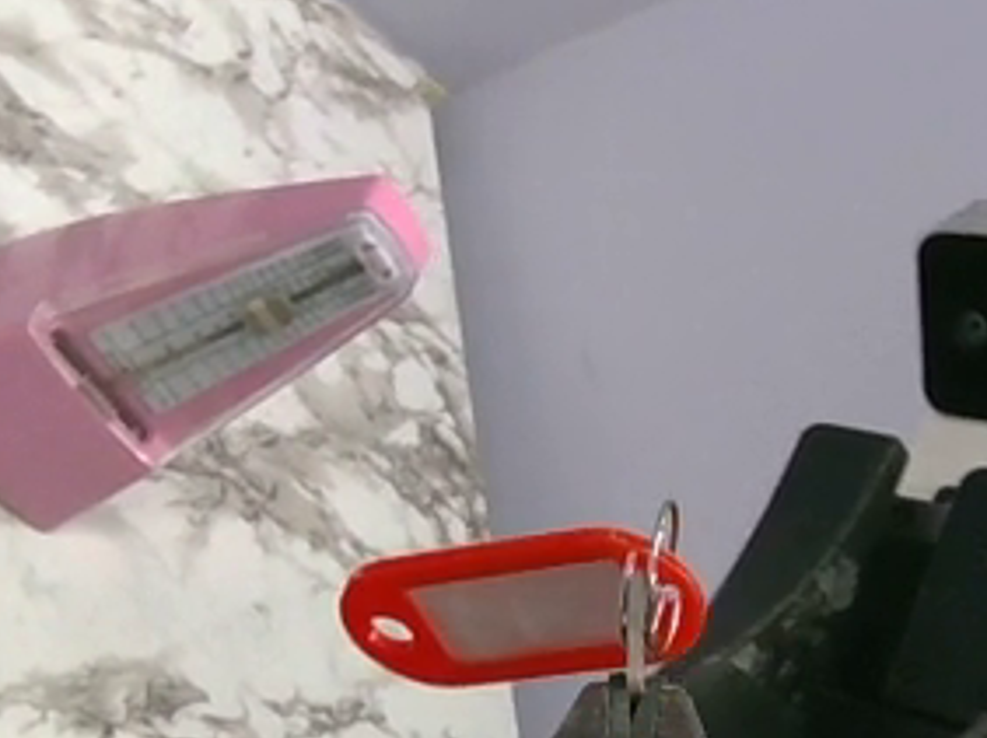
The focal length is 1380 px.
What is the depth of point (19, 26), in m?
0.64
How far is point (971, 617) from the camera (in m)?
0.25
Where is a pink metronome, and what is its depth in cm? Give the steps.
Position in the image: (106, 341)
Edge pixels: (101, 218), (230, 414)
Size in pixels = sqrt((230 - 101)**2 + (414 - 218)**2) = 235 px
Real size ~ 9.9 cm
Distance from the camera = focal length * real size / size in pixels = 1380 * 9.9 / 235 = 58.1 cm
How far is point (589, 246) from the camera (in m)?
1.01
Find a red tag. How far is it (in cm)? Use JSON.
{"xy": [526, 606], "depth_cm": 17.0}
